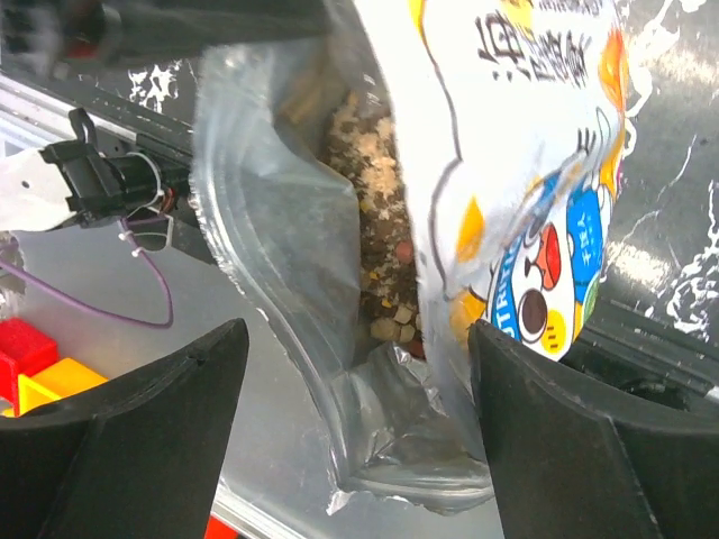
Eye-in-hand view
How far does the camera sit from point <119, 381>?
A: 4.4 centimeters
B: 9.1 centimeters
B

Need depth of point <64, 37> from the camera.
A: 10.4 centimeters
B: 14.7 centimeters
A

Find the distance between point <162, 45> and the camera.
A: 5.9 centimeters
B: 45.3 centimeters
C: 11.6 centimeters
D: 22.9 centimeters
C

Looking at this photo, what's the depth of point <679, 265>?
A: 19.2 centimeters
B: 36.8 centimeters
B

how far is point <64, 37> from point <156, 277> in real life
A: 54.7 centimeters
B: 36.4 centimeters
A

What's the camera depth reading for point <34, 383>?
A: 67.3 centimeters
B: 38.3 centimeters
A

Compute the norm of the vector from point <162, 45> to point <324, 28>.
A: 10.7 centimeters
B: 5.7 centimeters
B

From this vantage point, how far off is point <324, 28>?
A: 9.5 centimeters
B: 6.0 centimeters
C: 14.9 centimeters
C

